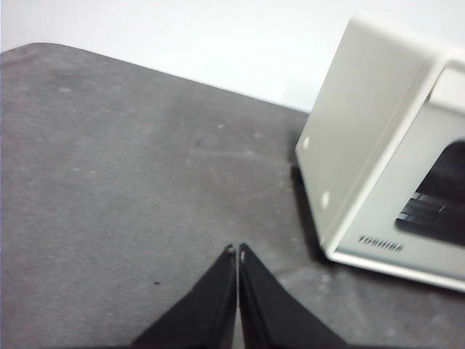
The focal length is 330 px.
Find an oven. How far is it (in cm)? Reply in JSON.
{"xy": [378, 153], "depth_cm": 24.4}
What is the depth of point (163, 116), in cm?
49.9
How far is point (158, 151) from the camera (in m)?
0.409
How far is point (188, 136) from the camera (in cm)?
46.7
